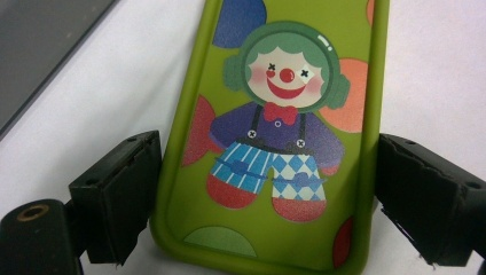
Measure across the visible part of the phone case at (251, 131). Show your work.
True size ≈ 7.0 cm
Edges: (173, 125), (377, 142)
Apparent size = sqrt((377 - 173)^2 + (142 - 125)^2) = 205 px
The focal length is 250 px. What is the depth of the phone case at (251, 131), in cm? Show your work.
Depth = focal length * true size / apparent size = 250 * 7.0 / 205 = 8.5 cm
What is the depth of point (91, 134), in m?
0.102
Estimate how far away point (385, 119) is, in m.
0.104
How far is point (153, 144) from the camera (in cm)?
8.1
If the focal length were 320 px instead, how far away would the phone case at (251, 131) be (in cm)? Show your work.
Depth = focal length * true size / apparent size = 320 * 7.0 / 205 = 10.9 cm
